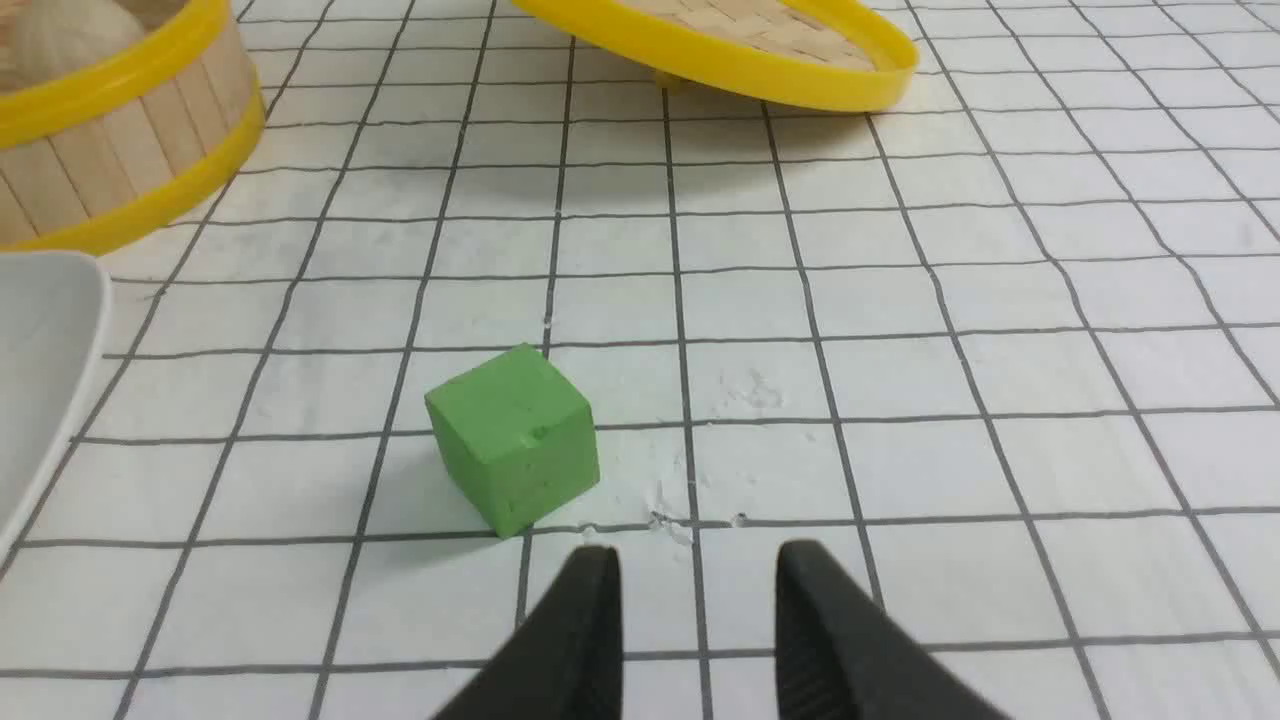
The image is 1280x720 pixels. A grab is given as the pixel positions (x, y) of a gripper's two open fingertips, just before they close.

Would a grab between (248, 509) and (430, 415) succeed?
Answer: No

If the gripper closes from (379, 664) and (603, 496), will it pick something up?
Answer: No

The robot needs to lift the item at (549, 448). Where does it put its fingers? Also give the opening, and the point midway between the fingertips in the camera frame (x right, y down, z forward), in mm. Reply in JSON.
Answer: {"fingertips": [[431, 513], [598, 419]], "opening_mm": 57, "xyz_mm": [-41, 26, 266]}

